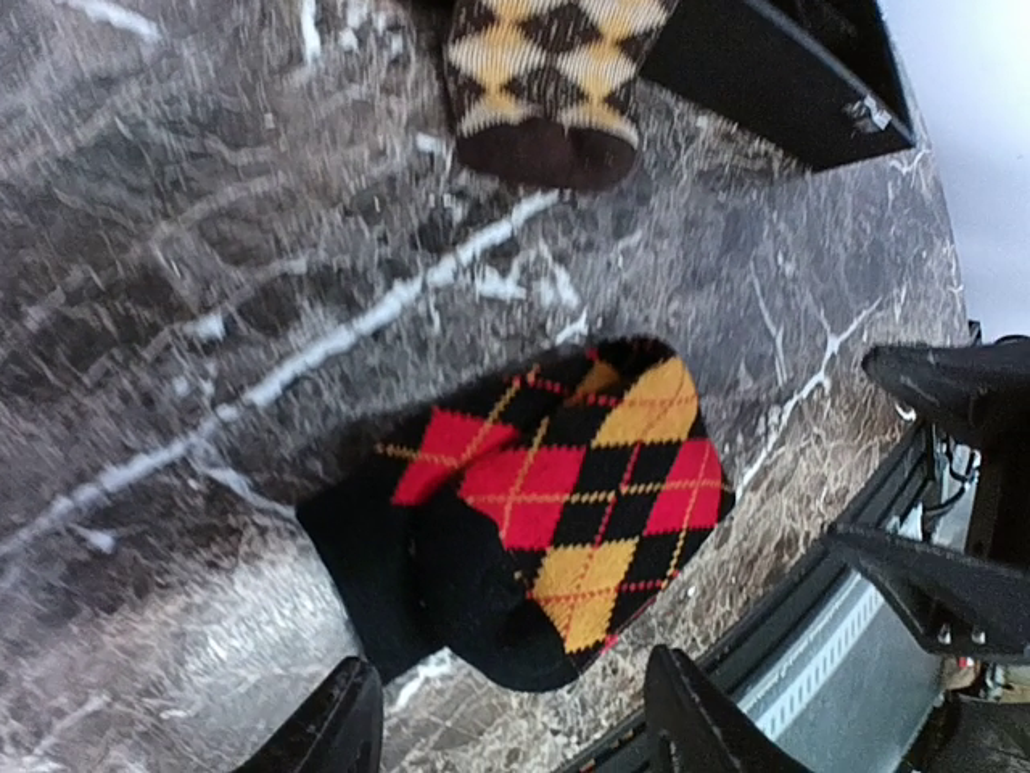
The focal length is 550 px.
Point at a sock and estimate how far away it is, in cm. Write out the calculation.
Pixel: (556, 490)
Opposite edges: (467, 390), (596, 655)
Apparent size = √((596 - 467)² + (655 - 390)²) = 295 px
True size ≈ 9.7 cm
Distance from the camera = focal length · true size / apparent size = 550 · 9.7 / 295 = 18.1 cm
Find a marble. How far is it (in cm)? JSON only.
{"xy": [255, 261], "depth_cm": 15.1}
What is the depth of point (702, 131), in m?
0.249
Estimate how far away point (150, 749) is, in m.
0.128
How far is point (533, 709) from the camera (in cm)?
19.9
